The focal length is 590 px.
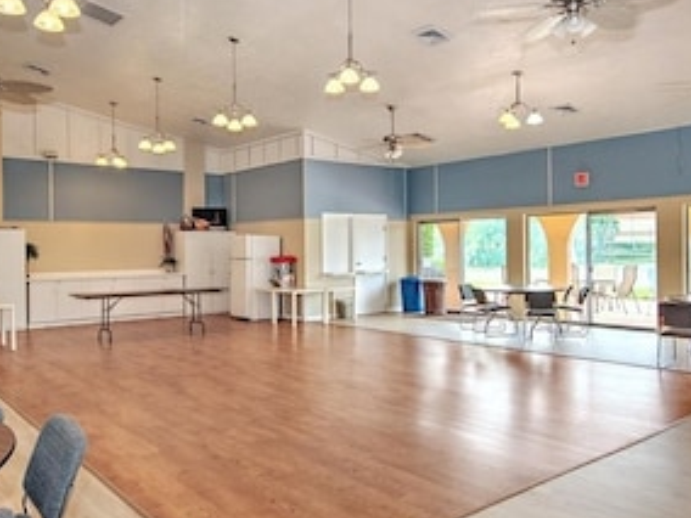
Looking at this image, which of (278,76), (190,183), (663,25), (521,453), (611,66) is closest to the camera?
(521,453)

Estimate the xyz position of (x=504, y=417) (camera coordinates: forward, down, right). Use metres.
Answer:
(4.88, 1.29, 1.32)

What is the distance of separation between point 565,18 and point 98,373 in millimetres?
6045

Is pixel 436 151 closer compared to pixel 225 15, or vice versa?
pixel 225 15

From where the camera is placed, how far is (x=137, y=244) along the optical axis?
12.4 metres

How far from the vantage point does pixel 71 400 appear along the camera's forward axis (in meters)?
5.68

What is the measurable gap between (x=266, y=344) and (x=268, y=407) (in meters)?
3.66

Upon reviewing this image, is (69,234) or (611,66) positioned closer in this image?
(611,66)

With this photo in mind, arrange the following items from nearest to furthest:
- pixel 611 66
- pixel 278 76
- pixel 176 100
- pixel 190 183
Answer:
pixel 611 66 < pixel 278 76 < pixel 176 100 < pixel 190 183

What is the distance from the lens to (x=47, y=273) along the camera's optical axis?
1125 cm

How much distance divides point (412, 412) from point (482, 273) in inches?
303

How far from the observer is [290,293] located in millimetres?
11282

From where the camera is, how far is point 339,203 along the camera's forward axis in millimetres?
12034

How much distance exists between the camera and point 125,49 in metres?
8.27

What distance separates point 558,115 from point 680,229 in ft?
8.56

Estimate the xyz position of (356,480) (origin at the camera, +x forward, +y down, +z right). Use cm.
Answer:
(363, 134, 7)

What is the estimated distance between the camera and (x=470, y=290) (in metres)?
9.00

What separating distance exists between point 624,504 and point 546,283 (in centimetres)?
841

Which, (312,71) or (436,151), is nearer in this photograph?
(312,71)

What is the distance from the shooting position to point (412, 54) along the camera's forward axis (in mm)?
7498

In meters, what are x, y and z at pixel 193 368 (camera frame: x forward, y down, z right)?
(7.16, 1.30, -1.82)

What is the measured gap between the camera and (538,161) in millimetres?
10915

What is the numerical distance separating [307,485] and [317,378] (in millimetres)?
2940
